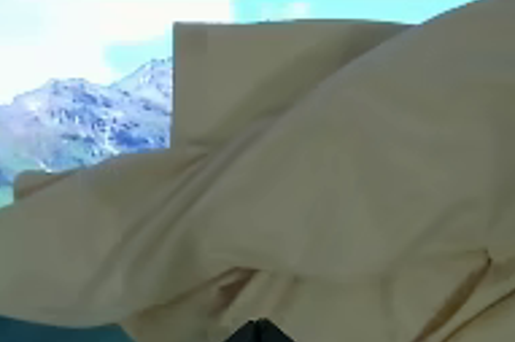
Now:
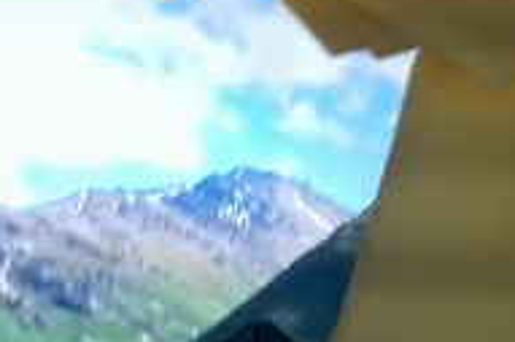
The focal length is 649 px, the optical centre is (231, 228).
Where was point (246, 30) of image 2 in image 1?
out of view
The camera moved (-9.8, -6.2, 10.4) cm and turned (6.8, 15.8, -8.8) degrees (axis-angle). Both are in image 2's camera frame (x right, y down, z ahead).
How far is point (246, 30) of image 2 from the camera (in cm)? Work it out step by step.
Same point in image 1: out of view, so can't triangulate
Estimated depth ~ 38.1 cm
